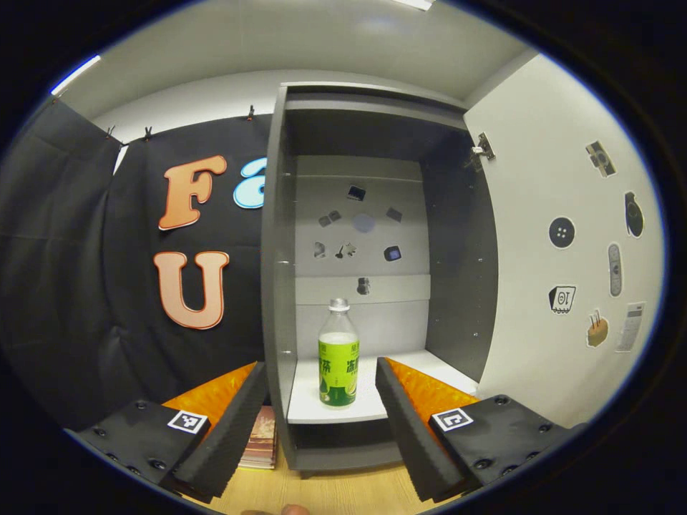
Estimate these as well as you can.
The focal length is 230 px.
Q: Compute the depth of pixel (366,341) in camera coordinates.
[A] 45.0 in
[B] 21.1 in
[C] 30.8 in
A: [B] 21.1 in
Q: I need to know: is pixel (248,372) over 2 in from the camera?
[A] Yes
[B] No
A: [A] Yes
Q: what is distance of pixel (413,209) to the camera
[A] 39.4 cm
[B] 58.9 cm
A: [B] 58.9 cm
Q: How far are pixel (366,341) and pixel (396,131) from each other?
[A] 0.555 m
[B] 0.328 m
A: [A] 0.555 m
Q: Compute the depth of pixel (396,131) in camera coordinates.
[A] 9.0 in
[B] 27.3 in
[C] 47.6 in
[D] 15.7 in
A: [D] 15.7 in
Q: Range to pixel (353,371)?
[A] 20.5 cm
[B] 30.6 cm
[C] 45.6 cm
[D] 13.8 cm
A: [B] 30.6 cm
